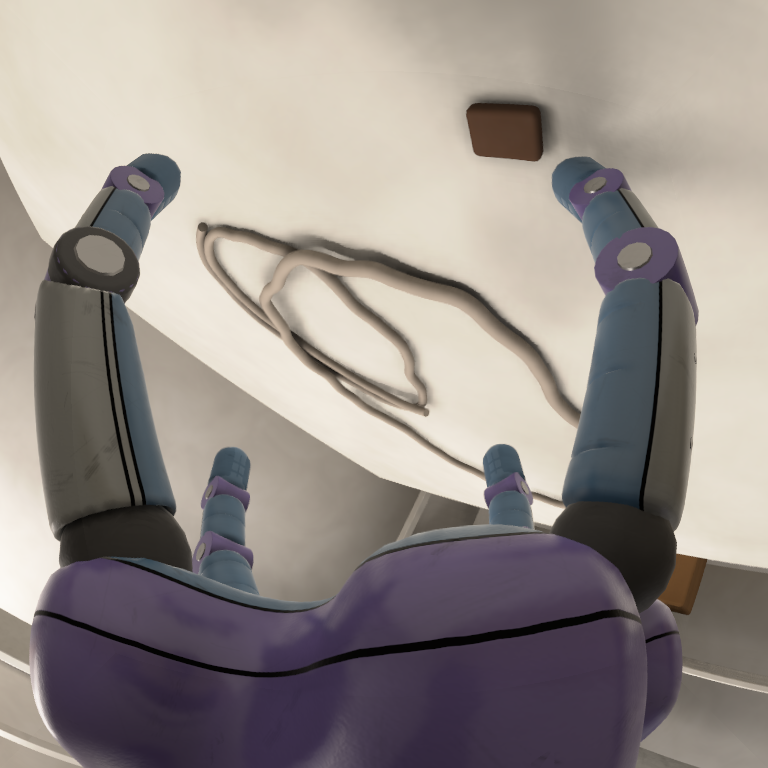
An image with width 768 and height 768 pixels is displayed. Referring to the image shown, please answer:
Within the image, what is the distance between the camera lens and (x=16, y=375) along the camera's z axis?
1385 millimetres

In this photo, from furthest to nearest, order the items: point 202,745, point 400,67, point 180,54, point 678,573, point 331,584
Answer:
point 331,584 → point 678,573 → point 180,54 → point 400,67 → point 202,745

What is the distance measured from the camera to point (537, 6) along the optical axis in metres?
0.083

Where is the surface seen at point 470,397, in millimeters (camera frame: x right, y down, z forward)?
(89, 14, 403)

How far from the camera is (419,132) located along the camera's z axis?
0.522ft

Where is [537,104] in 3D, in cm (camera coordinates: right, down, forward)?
(6.0, -10.9, 12.0)

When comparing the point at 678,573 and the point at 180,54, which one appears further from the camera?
the point at 678,573

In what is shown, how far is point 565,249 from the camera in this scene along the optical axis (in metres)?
0.180

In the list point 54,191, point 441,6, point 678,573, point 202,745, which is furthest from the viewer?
point 678,573

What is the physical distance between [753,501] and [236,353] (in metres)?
0.833

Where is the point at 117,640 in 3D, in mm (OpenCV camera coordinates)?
(-30, 29, 31)

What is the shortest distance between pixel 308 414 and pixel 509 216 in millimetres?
805

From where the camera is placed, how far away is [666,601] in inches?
41.30

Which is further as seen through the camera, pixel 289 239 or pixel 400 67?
pixel 289 239

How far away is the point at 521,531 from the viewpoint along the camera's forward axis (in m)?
0.037

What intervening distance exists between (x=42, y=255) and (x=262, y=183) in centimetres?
212.5

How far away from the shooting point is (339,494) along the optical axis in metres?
2.452

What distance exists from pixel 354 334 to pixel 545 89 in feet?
1.008

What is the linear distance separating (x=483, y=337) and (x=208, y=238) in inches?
10.31

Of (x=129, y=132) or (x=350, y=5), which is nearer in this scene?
(x=350, y=5)

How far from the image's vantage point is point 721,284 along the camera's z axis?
0.454ft

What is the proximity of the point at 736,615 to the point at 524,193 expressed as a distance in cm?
253.8

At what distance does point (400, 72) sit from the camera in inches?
5.22
